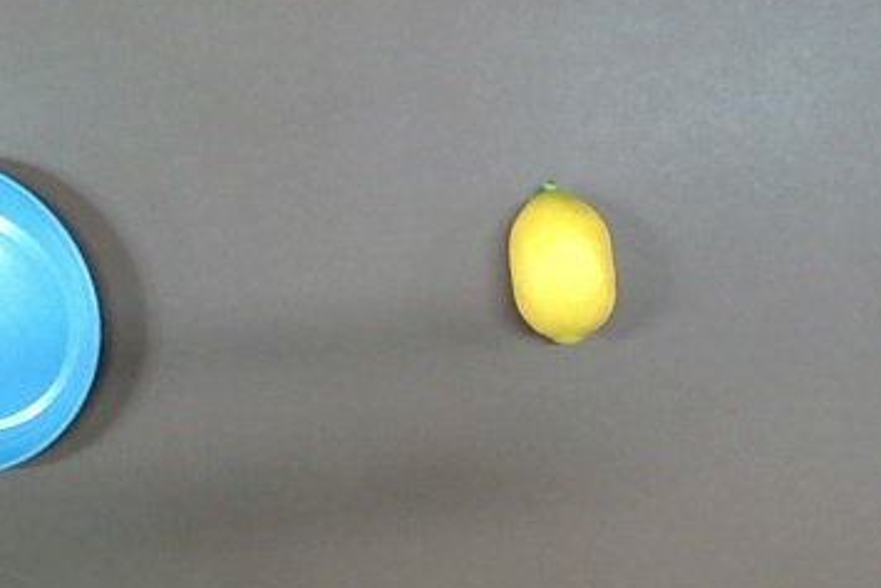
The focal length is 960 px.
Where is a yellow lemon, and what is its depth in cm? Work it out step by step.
Position in the image: (564, 269)
Edge pixels: (562, 189), (562, 343)
Span in pixels = 343 − 189 = 154 px
Real span ≈ 8.7 cm
Depth = focal length × real span / span in pixels = 960 × 8.7 / 154 = 54.2 cm
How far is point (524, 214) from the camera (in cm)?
54.8
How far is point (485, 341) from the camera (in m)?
0.596
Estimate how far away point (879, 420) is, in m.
0.601
